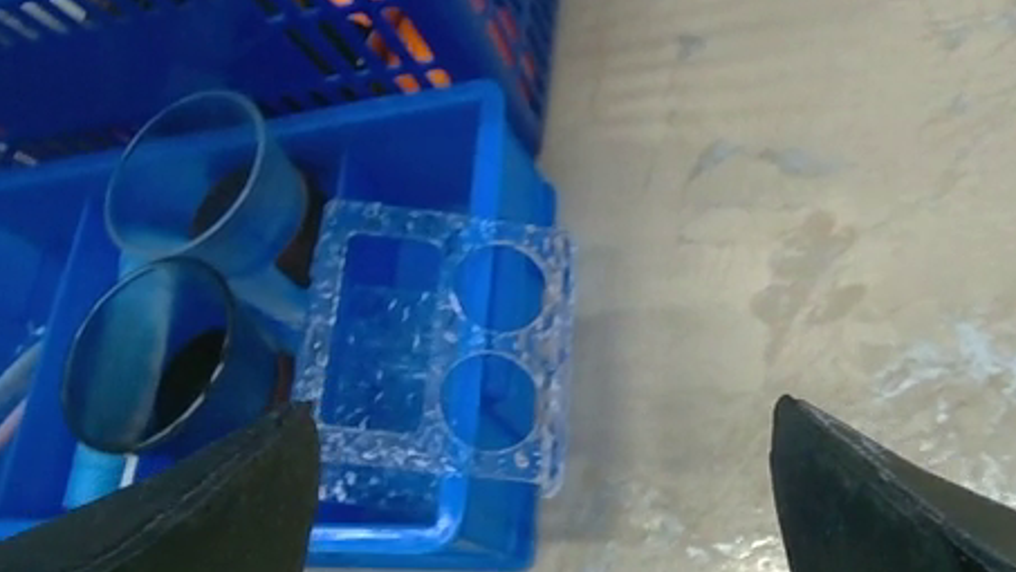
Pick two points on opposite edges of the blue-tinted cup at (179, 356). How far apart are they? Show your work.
True size ~ 8.0 cm
Endpoints: (77, 436), (242, 308)
Size in the image = sqrt((242 - 77)**2 + (436 - 308)**2) = 209 px
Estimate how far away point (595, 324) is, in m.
0.41
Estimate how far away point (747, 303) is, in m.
0.39
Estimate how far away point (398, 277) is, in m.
0.34
